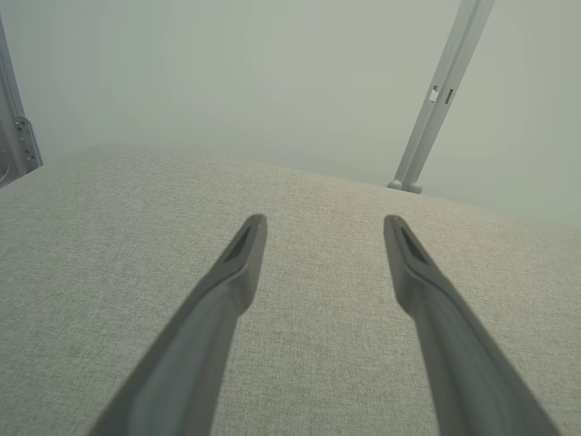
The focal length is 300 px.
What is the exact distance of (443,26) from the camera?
57.1 centimetres

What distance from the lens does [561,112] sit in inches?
25.80

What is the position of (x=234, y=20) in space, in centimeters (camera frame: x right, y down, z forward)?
(-11.3, -39.9, 58.7)

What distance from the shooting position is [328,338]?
22.1cm

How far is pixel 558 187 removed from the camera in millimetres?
769

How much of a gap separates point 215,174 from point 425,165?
1.950 ft

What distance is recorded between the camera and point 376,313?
24.4cm

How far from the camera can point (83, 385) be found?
0.179 metres

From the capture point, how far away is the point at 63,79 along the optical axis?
2.184ft

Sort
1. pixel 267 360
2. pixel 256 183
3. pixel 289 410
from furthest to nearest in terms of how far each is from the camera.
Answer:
pixel 256 183, pixel 267 360, pixel 289 410

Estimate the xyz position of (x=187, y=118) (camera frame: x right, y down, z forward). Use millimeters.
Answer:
(-240, -234, 708)

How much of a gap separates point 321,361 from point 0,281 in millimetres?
240

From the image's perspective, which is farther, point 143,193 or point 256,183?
point 256,183

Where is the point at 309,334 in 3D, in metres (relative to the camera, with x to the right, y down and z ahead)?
(0.015, 0.087, 0.222)

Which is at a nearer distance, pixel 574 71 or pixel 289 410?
pixel 289 410

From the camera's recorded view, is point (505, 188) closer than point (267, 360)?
No

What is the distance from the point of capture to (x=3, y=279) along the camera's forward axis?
226mm

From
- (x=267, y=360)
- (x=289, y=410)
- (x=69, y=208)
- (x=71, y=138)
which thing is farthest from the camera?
(x=71, y=138)

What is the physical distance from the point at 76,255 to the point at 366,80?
2.037ft

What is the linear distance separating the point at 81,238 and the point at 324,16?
22.87 inches

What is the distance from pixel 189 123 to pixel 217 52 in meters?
0.179

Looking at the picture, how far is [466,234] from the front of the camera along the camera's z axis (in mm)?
368

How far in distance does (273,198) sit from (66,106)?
0.645 meters
